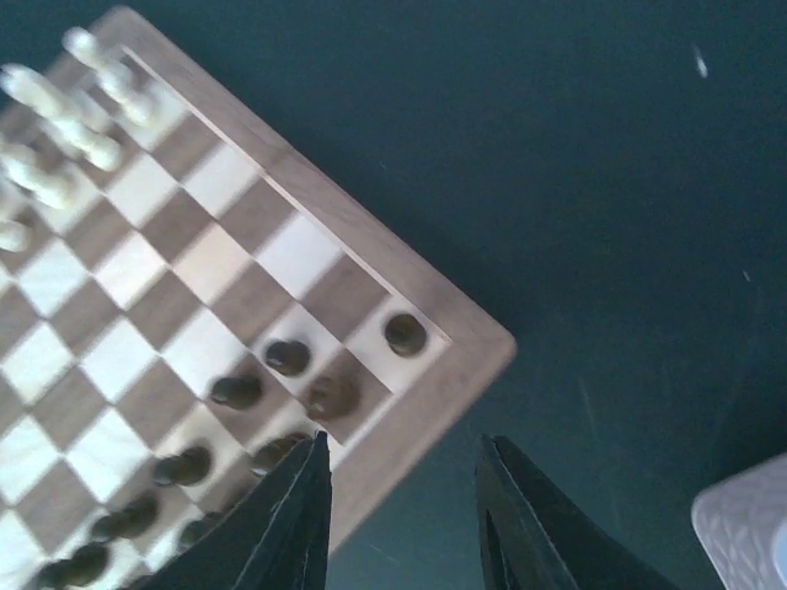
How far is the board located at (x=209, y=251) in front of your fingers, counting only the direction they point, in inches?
5.5 in.
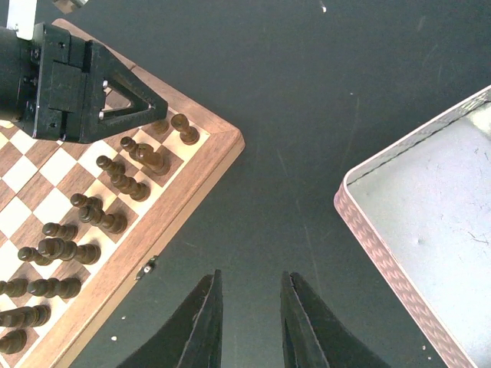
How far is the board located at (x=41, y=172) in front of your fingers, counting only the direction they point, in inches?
7.5 in.
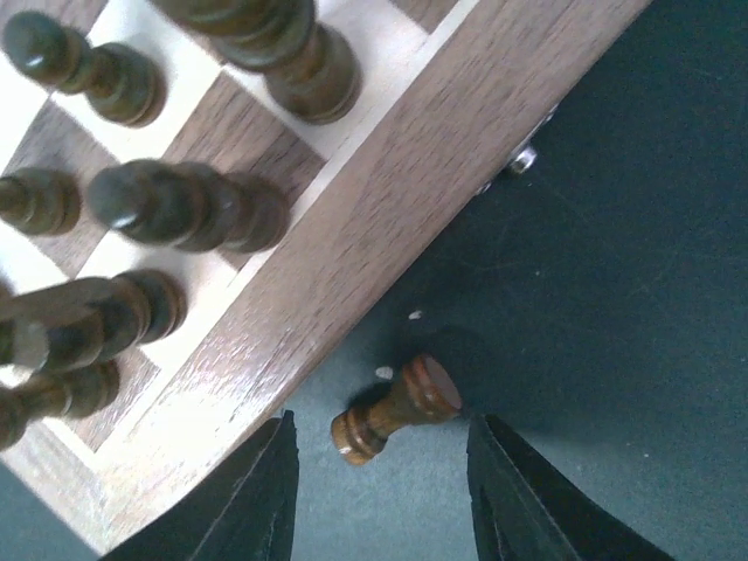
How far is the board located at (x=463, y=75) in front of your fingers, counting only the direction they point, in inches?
0.9 in.
